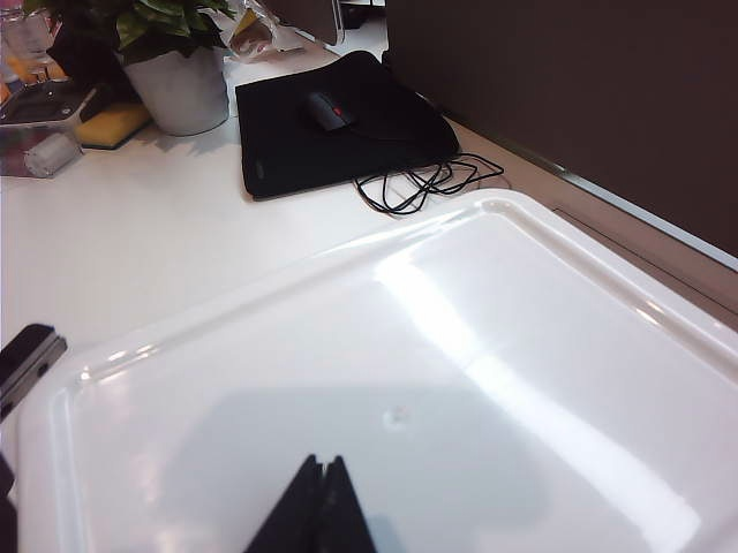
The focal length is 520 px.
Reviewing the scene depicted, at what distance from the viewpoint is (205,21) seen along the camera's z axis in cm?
66.1

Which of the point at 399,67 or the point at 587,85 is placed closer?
the point at 587,85

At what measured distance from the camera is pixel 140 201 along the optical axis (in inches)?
26.03

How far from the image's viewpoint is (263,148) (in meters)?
0.685

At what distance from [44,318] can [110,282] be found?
0.225ft

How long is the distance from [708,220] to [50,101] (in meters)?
0.900

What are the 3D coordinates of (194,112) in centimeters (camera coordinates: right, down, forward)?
(-25.8, -23.1, 74.9)

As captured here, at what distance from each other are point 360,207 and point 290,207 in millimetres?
84

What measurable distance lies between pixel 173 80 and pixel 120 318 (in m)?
0.357

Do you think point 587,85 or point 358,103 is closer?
point 587,85

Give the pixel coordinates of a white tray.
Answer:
(577, 380)

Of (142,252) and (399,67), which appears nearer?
(142,252)

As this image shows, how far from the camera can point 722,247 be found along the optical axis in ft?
1.512

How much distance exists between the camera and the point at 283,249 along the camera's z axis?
1.851ft

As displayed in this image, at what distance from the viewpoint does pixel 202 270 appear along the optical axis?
1.812ft

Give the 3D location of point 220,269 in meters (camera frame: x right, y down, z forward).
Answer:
(-0.163, -0.006, 0.551)

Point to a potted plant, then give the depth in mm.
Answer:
(172, 69), 691 mm

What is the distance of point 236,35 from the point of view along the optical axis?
3.108 ft

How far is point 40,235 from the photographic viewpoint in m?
0.634
